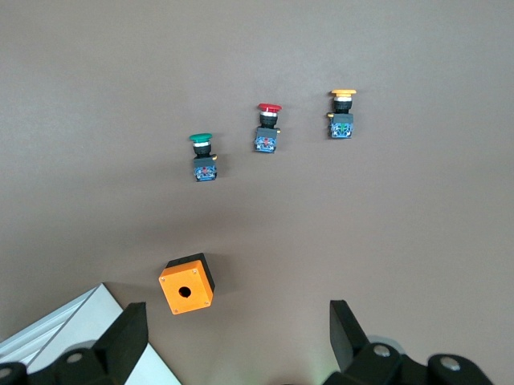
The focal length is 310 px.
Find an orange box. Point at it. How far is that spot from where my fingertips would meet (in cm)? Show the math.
Where the fingertips would meet: at (238, 306), depth ≈ 16.4 cm
Orange box: at (187, 284), depth ≈ 53.8 cm
Forward = object depth - fingertip depth = 53.8 - 16.4 = 37.4 cm
Right of the fingertips ≈ -11.3 cm
Down from the fingertips ≈ 9.8 cm
Total distance = √(forward² + right² + down²) = √(37.4² + (-11.3)² + 9.8²) = 40.3 cm
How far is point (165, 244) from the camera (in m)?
0.59
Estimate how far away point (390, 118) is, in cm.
52.5
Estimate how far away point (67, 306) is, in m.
0.59
